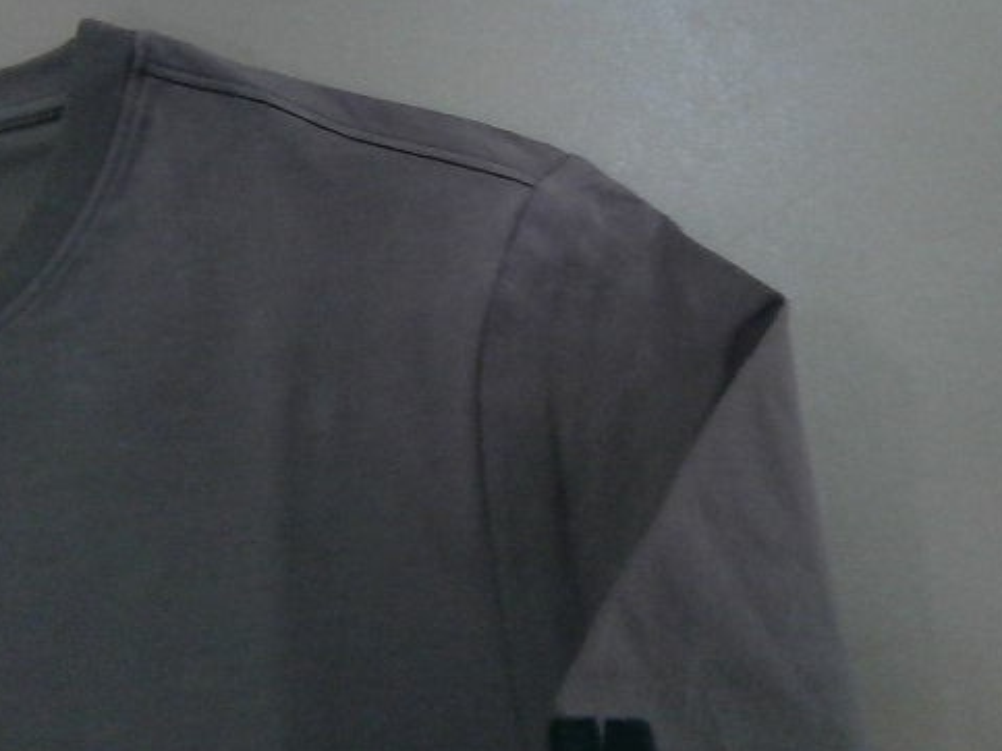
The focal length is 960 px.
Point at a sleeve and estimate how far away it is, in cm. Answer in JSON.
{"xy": [656, 386], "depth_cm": 24.6}
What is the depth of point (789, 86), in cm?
27.4
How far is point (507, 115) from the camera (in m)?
0.278
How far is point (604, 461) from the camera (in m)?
0.239
